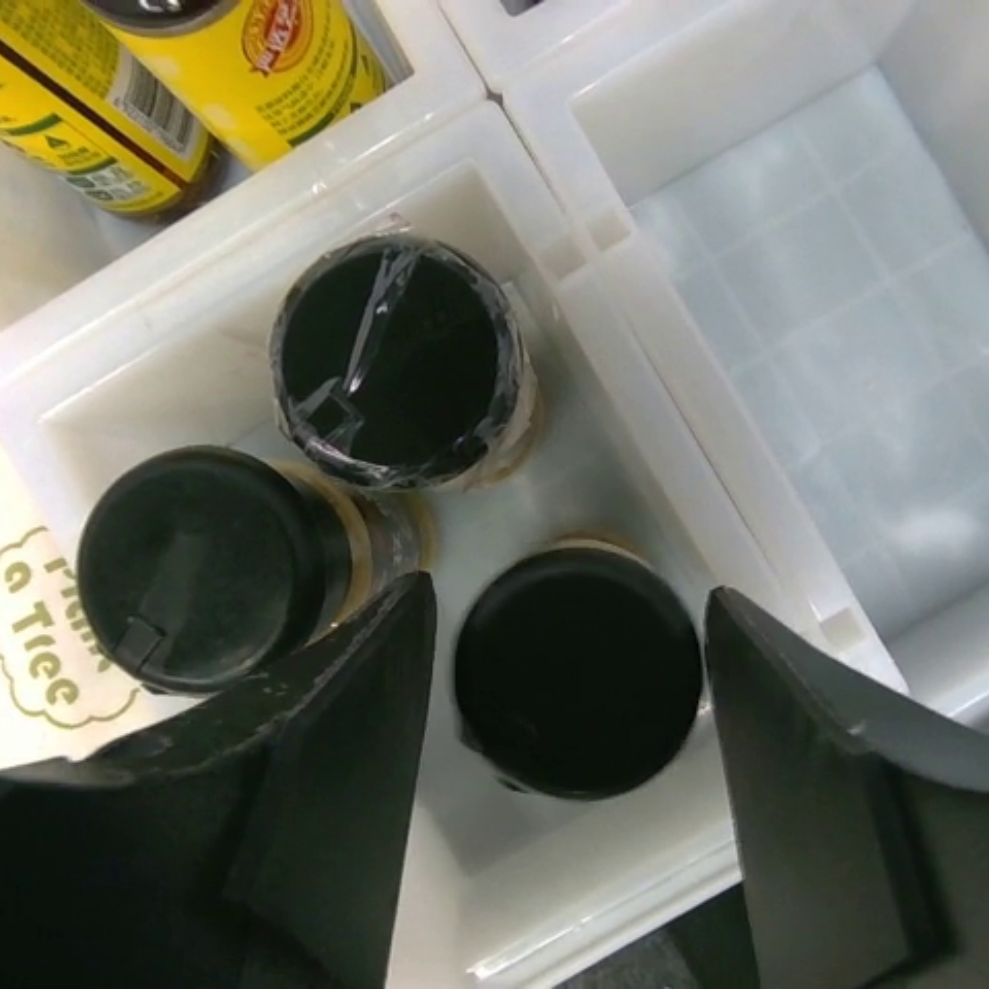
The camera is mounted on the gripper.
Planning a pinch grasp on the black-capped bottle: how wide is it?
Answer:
39mm
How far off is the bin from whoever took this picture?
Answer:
229mm
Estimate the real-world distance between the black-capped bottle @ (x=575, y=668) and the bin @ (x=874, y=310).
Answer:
156mm
